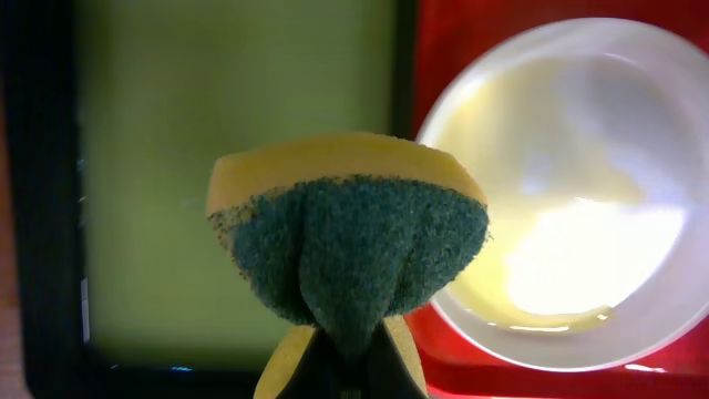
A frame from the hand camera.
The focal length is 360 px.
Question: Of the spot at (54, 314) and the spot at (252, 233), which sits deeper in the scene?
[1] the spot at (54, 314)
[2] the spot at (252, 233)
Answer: 1

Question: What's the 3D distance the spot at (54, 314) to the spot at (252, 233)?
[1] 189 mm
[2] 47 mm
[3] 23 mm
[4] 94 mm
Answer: 1

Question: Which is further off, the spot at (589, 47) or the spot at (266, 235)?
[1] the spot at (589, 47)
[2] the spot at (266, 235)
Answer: 1

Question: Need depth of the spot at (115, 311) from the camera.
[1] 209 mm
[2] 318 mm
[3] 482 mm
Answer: 1

